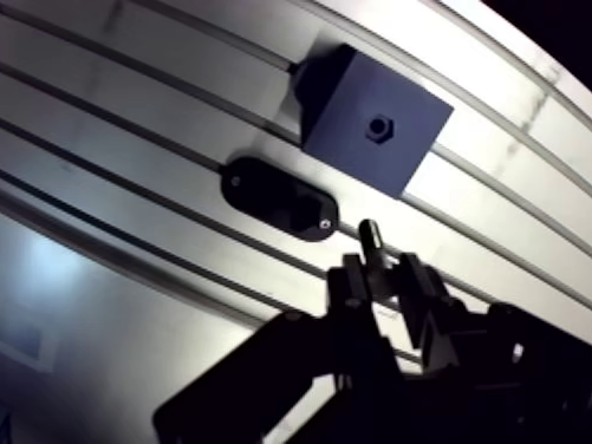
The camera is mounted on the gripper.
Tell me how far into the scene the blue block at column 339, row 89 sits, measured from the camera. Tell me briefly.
271 millimeters or so.
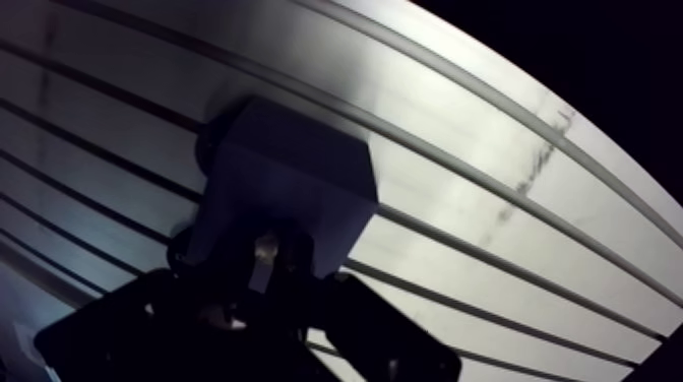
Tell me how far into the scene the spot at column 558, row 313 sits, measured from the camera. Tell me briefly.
299 millimeters or so.
